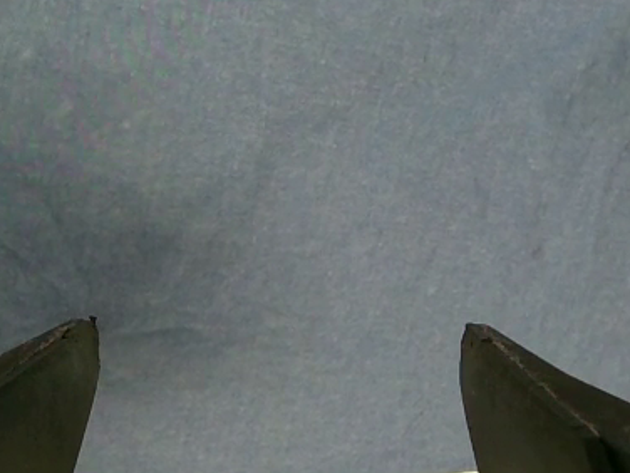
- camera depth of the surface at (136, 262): 25.8 centimetres.
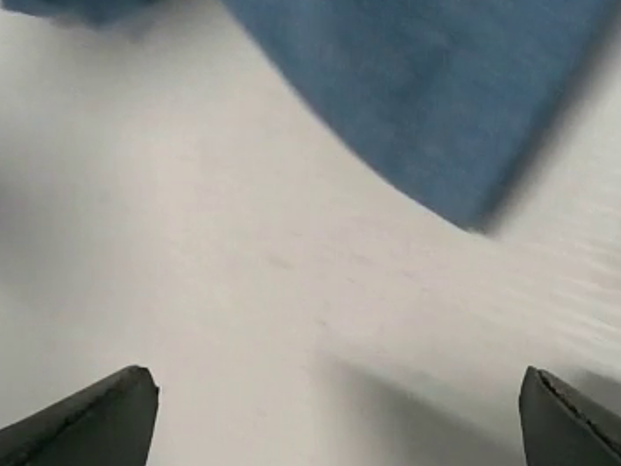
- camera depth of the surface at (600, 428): 10.1 centimetres.
